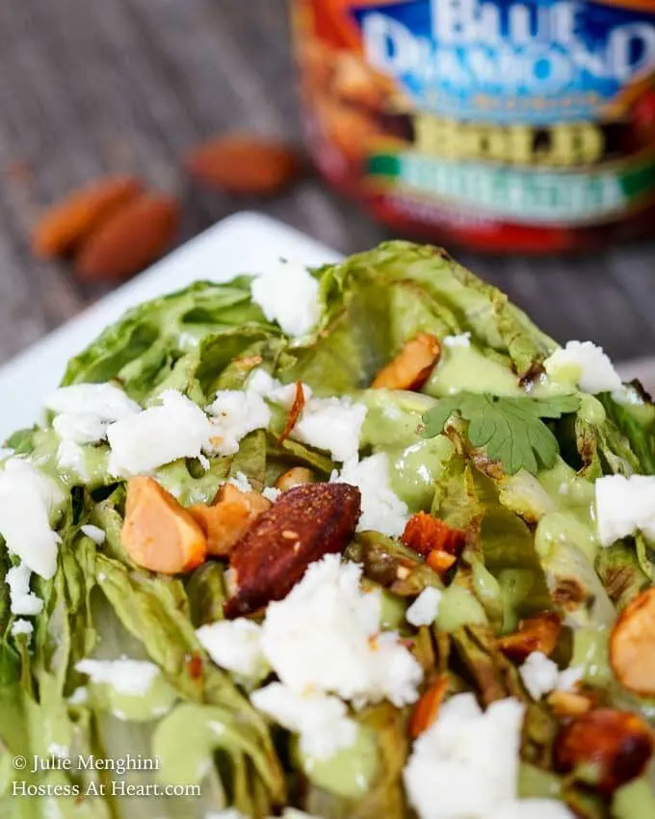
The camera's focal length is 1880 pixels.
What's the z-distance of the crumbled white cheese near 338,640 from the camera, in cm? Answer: 22.2
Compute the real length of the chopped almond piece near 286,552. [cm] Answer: 2.2
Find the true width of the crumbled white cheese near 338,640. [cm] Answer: 1.9
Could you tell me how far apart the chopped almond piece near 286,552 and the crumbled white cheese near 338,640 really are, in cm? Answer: 1.7
